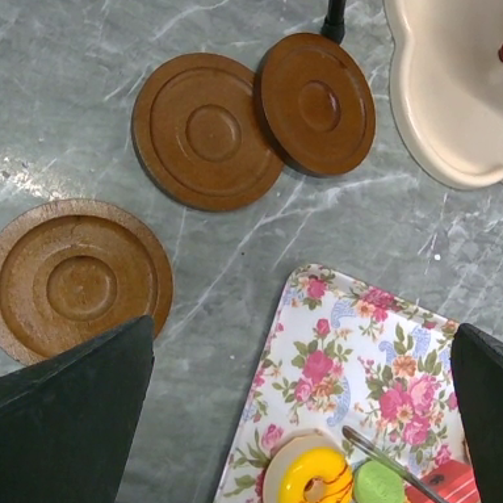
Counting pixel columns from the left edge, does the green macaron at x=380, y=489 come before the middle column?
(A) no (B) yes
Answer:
A
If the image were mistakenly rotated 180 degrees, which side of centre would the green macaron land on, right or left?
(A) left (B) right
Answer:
A
